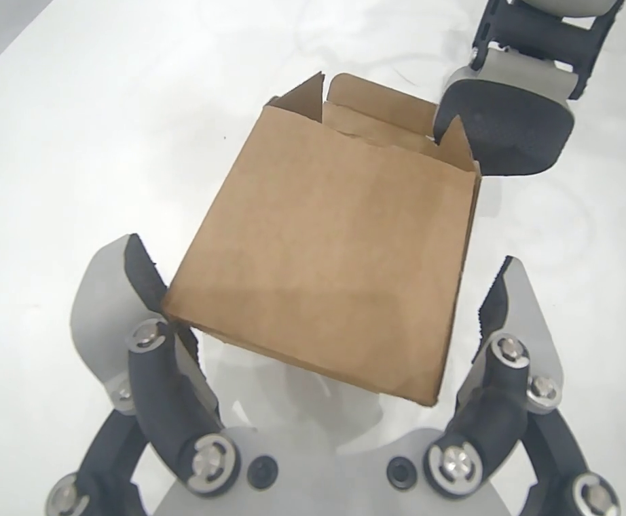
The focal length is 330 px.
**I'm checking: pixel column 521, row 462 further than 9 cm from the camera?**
Yes.

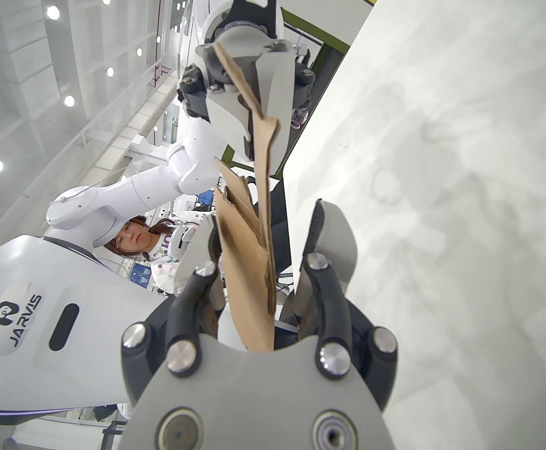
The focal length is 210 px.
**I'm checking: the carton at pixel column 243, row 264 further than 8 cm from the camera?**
Yes.

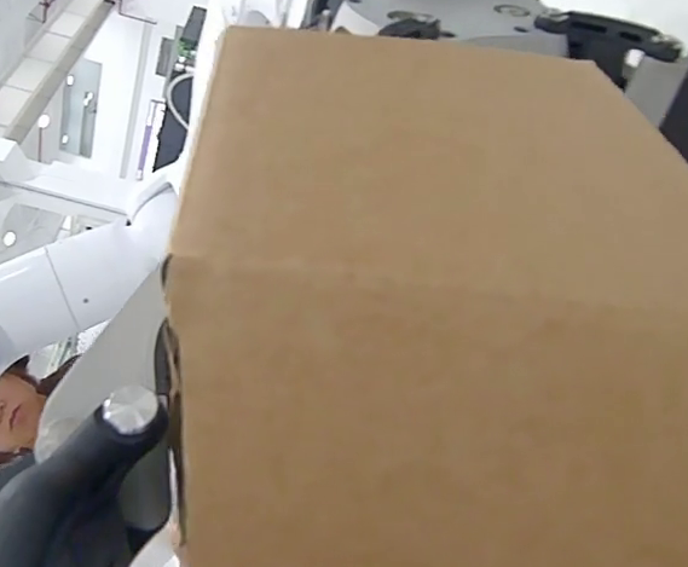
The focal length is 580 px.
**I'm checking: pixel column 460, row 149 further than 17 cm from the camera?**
No.

